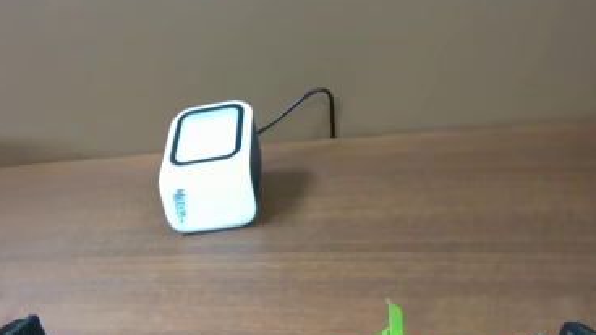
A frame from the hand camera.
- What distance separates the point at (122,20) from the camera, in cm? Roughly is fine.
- Estimated at 64 centimeters.
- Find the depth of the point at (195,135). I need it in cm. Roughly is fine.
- Roughly 53 centimeters from the viewpoint.
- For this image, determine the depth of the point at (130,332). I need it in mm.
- 399 millimeters from the camera.
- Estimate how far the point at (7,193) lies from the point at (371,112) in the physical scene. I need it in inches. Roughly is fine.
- The distance is about 19 inches.
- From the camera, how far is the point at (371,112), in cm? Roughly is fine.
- I'd say 63 centimeters.
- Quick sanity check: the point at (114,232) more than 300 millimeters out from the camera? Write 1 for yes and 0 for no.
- 1
